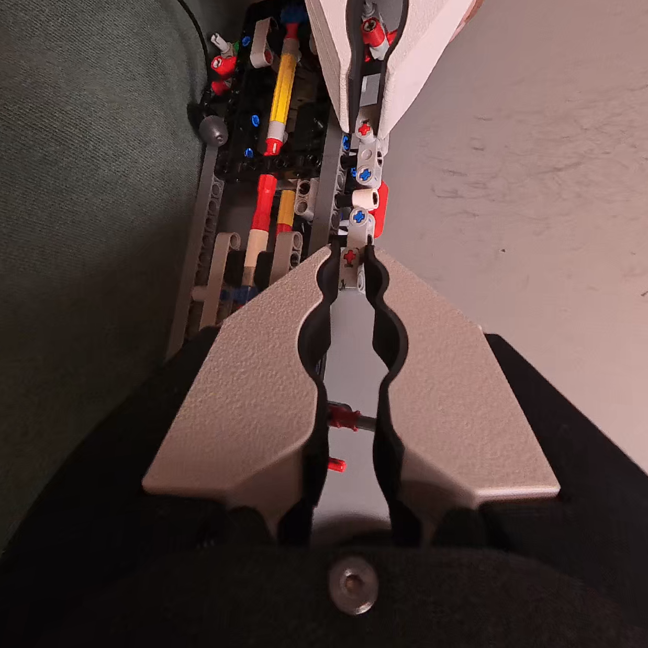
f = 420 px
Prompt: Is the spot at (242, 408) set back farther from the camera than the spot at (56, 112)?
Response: No

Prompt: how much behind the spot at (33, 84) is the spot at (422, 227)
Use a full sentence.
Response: Depth-wise, the spot at (422, 227) exceeds the spot at (33, 84) by 7.6 centimeters.

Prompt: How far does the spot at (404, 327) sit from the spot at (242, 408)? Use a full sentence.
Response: The 3D distance between the spot at (242, 408) and the spot at (404, 327) comes to 4.0 centimeters.

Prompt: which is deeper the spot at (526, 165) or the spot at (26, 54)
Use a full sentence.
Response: Between the spot at (26, 54) and the spot at (526, 165), the one that lies farther from the camera is the spot at (526, 165).

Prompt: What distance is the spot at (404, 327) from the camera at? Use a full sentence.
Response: The distance from the camera to the spot at (404, 327) is 9.6 centimeters.

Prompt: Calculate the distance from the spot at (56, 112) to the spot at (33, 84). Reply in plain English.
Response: Straight-line distance, the spot at (56, 112) to the spot at (33, 84): 0.9 centimeters.

